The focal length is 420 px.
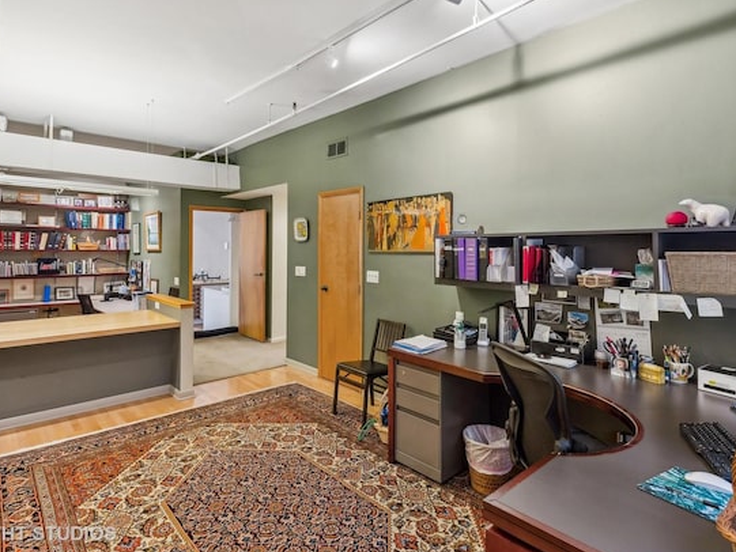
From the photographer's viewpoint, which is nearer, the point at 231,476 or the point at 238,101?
the point at 231,476

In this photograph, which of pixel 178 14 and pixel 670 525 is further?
pixel 178 14

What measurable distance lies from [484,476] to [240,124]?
436 cm

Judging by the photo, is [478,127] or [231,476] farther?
[478,127]

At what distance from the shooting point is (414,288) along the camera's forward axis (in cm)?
372

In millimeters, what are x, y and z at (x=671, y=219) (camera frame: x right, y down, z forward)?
(1537, -288, 2178)

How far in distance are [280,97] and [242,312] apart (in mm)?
3968

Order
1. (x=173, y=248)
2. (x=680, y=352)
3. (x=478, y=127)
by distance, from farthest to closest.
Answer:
1. (x=173, y=248)
2. (x=478, y=127)
3. (x=680, y=352)

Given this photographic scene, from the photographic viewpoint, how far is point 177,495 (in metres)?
2.42

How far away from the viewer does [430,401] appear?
260 cm

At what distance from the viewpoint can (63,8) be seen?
257 centimetres

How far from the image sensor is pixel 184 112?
444 centimetres

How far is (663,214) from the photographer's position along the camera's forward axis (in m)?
2.41

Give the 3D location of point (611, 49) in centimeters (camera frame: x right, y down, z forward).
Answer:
(146, -137, 257)

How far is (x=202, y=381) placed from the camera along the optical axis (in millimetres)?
4488

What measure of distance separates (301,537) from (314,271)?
3.05 m

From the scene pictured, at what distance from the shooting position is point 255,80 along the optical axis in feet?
12.0

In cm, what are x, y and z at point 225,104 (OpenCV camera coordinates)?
(-144, -173, 420)

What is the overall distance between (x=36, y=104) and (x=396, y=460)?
4.86 meters

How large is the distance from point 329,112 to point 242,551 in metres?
3.92

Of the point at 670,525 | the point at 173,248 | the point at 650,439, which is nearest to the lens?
the point at 670,525

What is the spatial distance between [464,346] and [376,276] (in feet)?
4.55

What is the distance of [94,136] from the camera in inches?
214
